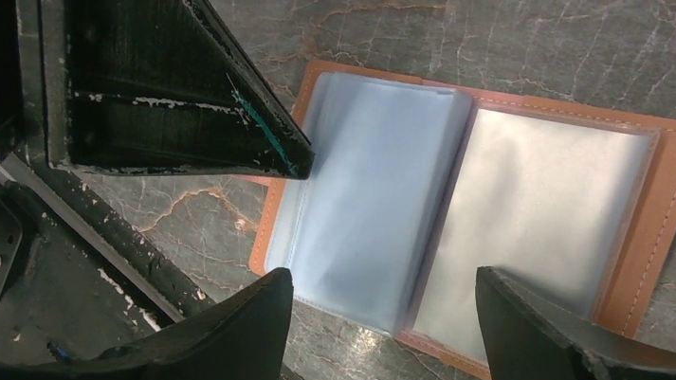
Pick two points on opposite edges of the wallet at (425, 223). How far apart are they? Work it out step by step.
Real size: about 16.5 cm
Opposite edges: (267, 197), (662, 263)
Apparent size = sqrt((662 - 267)^2 + (263 - 197)^2) = 400 px
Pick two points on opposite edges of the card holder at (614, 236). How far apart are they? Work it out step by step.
Real size: about 10.7 cm
Opposite edges: (461, 368), (506, 94)
Apparent size = sqrt((506 - 461)^2 + (368 - 94)^2) = 278 px
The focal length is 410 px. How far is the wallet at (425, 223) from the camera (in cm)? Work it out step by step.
Distance from the camera = focal length * real size / apparent size = 410 * 16.5 / 400 = 16.9 cm
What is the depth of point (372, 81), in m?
0.173
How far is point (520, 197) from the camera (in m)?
0.152
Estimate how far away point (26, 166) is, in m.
0.297
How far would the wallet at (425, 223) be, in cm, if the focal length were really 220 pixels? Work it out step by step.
Distance from the camera = focal length * real size / apparent size = 220 * 16.5 / 400 = 9.1 cm
